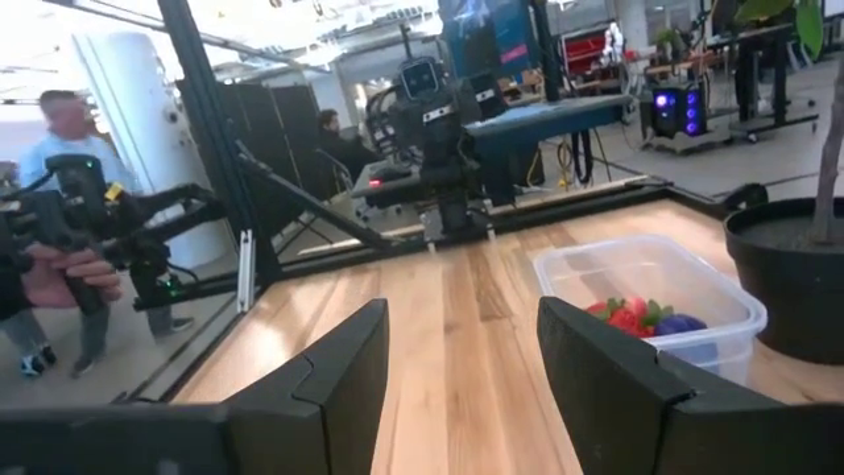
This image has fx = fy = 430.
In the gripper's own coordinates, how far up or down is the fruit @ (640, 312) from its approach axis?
It's 131 millimeters down in the gripper's frame.
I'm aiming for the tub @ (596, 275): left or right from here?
Right, that's it.
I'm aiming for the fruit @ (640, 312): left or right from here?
Right, that's it.
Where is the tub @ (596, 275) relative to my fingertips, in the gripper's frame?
Shift 157 millimeters right, 121 millimeters down and 282 millimeters forward.
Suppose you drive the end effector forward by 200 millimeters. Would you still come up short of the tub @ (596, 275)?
Yes.
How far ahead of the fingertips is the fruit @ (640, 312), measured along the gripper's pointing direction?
I'd say 227 millimeters.
